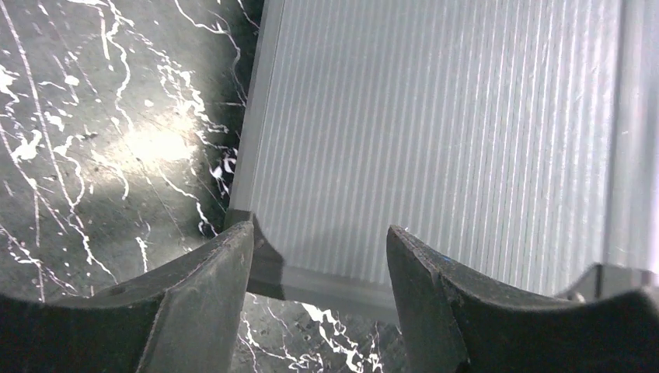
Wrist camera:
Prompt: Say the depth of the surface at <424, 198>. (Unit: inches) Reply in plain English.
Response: Looks like 8.2 in.

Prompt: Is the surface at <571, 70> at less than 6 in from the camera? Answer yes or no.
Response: no

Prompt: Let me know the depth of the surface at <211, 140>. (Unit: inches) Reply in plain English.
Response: I'd say 11.0 in.

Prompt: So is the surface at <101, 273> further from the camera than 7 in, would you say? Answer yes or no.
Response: yes

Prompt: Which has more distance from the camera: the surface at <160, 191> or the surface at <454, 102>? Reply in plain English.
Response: the surface at <160, 191>

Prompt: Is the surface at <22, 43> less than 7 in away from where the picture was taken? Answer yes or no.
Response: no

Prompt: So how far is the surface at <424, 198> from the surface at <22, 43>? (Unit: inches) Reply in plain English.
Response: approx 11.0 in

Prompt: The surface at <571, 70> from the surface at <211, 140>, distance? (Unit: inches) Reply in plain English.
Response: Somewhere around 10.1 in.

